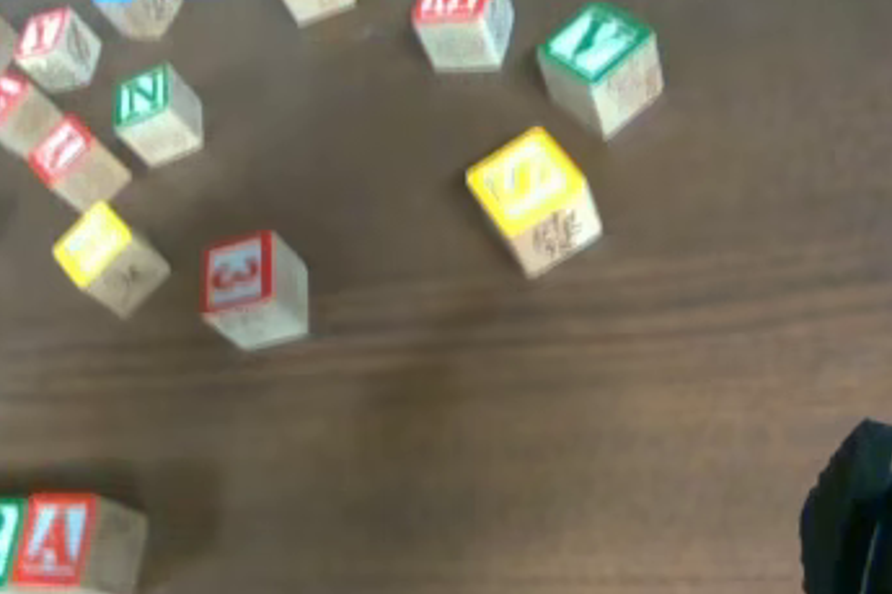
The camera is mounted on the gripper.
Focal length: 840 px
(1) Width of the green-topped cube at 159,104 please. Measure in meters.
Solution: 0.041 m
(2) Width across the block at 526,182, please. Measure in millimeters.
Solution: 31 mm
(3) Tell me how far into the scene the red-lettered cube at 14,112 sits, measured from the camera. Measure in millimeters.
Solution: 432 mm
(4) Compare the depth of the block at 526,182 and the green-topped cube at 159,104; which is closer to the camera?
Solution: The block
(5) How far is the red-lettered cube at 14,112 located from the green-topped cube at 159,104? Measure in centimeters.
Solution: 10.1 cm
